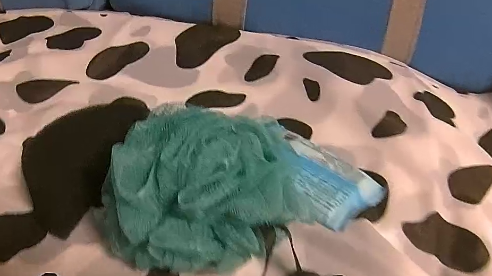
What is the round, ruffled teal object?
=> a bath pouf
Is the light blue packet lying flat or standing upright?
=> lying flat
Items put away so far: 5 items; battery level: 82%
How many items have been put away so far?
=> 5 items
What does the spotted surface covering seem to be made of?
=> fabric
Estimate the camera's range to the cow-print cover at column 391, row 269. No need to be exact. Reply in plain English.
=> The estimated depth of the cow-print cover at column 391, row 269 from the camera is 25 cm.
